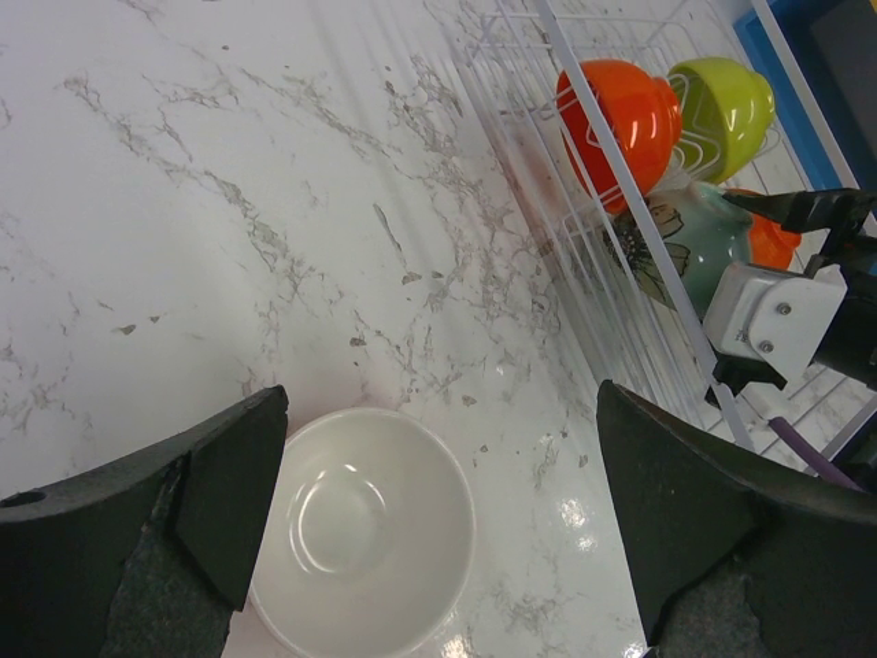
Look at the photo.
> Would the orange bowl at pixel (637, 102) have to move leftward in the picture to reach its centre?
yes
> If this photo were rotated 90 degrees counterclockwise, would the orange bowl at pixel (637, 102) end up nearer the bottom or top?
top
